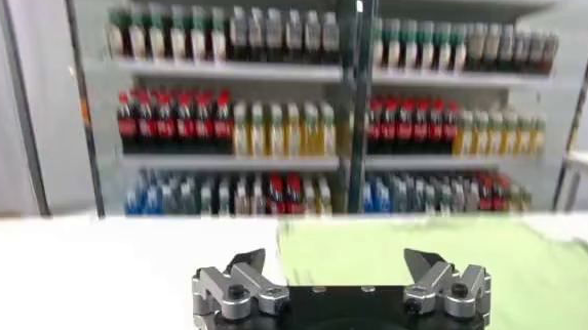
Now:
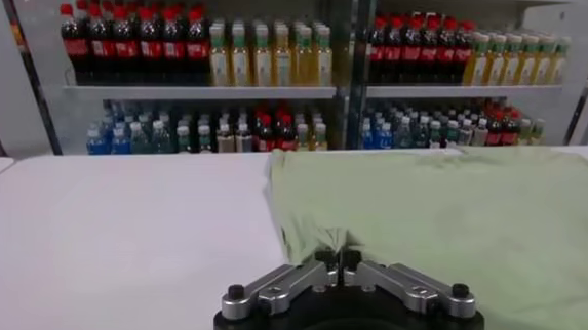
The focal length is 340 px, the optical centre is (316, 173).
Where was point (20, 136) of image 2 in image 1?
[63, 196]
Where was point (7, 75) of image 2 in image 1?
[62, 145]
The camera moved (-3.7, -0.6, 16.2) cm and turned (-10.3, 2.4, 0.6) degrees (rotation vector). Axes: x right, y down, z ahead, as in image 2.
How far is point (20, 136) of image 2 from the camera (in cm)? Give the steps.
Match in image 1: (63, 196)
Lens distortion: small
With the camera's turn undone = (63, 196) rotated by (10.3, -2.4, -0.6) degrees = (39, 137)
Parallax in x = 39 - 20 = 19 px
Pixels from centre = 39 - 316 = -277 px
Depth = (focal length × move right - pixels from centre × move ahead) / parallax = (340 × (-3.7) - (-277) × 16.2) / 19 = (-1258 - (-4487.4)) / 19 = 3229.4 / 19 = 170.0 cm
